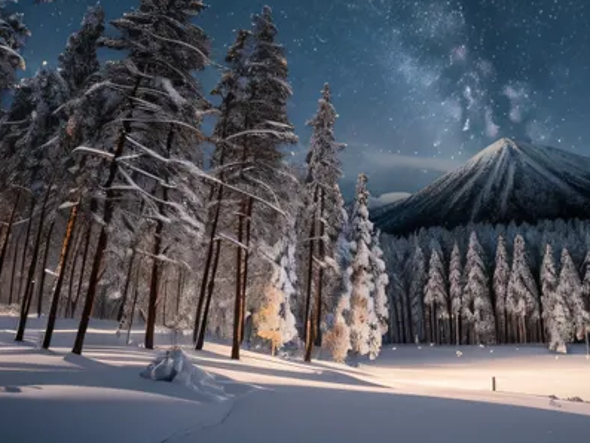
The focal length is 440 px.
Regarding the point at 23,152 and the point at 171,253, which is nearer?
the point at 171,253

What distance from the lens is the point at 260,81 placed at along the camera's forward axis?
20.1 meters

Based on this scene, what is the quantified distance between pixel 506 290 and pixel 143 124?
5507cm

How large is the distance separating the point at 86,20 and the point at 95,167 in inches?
536

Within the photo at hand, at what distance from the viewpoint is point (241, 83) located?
20632mm

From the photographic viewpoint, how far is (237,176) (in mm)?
20035

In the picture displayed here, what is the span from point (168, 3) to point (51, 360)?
449 inches

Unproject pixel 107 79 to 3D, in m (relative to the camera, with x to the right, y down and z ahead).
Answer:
(-6.00, -4.71, 15.47)

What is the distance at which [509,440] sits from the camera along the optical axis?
5928mm

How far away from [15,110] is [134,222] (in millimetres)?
18453

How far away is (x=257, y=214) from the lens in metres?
21.9

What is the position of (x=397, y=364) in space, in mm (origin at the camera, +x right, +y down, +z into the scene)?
(9960, 13502, 41601)

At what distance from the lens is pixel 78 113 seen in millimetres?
18804

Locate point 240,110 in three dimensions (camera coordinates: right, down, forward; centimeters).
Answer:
(-231, -502, 2030)

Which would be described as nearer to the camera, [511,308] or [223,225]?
[223,225]

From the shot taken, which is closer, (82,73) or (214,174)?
(214,174)

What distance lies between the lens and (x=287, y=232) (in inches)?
946

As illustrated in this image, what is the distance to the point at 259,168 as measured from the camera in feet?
66.2

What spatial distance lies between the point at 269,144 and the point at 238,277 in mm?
6067

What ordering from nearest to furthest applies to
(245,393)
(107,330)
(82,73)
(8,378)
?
(8,378)
(245,393)
(82,73)
(107,330)

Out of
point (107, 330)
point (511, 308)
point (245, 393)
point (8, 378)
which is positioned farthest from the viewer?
point (511, 308)

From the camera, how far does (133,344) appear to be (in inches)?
857

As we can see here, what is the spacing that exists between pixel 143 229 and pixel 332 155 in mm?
12993
